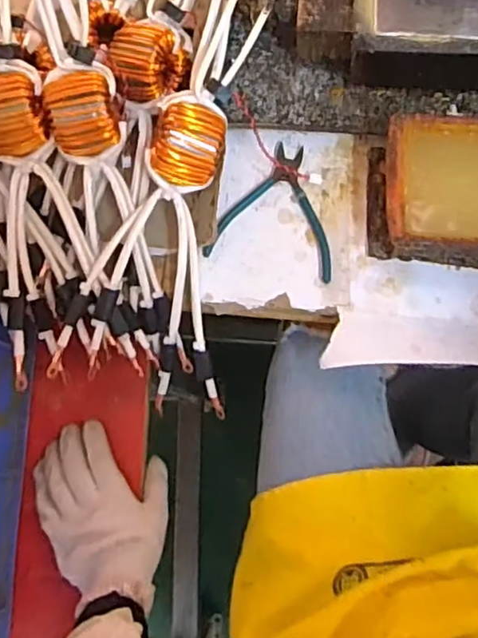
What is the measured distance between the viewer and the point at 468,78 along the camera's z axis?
0.59m

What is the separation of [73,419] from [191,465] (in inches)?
19.58

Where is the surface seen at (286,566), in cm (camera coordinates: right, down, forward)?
(4.5, 21.2, 58.0)

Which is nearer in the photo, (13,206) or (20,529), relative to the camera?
(13,206)

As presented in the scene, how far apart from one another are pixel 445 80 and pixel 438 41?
71 millimetres

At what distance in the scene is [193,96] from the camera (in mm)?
566

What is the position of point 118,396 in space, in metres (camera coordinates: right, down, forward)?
(-0.128, 0.077, 0.683)

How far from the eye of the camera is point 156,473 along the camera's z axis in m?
0.68

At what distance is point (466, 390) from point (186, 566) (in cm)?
60.6

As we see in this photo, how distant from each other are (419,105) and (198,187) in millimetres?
259

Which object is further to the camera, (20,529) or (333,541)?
(20,529)

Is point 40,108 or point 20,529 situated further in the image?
point 20,529

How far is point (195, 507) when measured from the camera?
113.9 cm

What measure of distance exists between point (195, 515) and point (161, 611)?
152 millimetres

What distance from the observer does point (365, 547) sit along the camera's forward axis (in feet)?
1.86

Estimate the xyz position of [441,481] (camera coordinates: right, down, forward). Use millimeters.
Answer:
(199, 153, 611)

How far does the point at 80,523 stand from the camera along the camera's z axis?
2.077ft

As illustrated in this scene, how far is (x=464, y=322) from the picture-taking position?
578 mm

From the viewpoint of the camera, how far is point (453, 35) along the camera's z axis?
0.54 m

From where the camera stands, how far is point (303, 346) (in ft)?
2.08

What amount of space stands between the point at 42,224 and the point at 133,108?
0.15 meters
